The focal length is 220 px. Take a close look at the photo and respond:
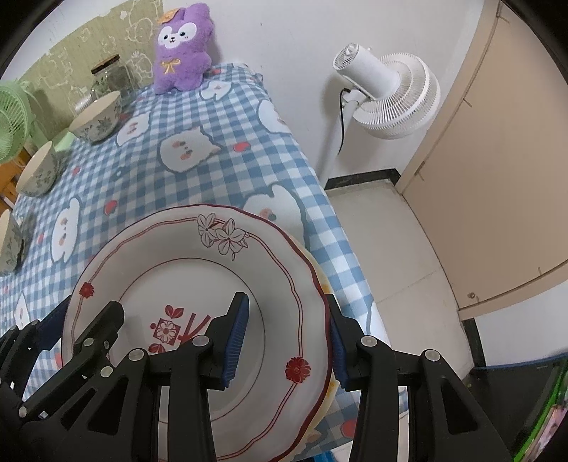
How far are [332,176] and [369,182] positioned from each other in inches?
12.16

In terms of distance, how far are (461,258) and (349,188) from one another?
744 mm

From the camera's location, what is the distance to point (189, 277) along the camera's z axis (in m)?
0.137

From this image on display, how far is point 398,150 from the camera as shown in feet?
3.200

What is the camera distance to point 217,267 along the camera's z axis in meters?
0.137

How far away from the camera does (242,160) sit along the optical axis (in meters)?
0.252

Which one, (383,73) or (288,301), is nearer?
(288,301)

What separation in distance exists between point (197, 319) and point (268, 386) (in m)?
0.061

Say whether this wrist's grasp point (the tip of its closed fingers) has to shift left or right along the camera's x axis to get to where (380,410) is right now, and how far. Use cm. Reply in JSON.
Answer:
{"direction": "right", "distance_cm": 2.6}

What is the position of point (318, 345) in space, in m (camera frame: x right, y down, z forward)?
(0.016, 0.045, 0.088)

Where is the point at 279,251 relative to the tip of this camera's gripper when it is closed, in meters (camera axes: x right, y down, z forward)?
(-0.002, -0.033, -0.014)

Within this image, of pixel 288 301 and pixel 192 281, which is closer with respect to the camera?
pixel 288 301

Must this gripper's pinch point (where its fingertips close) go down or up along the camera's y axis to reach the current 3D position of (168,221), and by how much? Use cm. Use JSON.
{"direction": "up", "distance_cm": 5.2}

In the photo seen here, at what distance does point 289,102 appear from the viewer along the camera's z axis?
1.960 feet

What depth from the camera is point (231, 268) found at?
0.134 m

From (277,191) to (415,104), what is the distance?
42.2 centimetres

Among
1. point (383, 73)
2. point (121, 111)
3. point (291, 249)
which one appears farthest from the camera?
point (383, 73)

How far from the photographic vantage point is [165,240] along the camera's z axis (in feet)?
0.464

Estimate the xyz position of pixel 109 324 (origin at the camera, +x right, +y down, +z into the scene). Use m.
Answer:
(-0.104, 0.048, 0.094)

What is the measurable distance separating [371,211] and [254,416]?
118.3 cm

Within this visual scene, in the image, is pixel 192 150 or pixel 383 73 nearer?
pixel 192 150

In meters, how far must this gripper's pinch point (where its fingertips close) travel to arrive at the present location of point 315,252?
0.086

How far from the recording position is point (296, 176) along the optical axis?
0.801 feet

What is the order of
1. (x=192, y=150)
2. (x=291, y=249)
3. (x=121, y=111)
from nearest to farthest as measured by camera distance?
(x=291, y=249), (x=192, y=150), (x=121, y=111)

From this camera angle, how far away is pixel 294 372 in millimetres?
86

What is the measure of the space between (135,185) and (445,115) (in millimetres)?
1143

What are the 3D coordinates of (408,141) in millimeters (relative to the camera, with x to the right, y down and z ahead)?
(650, -530, 903)
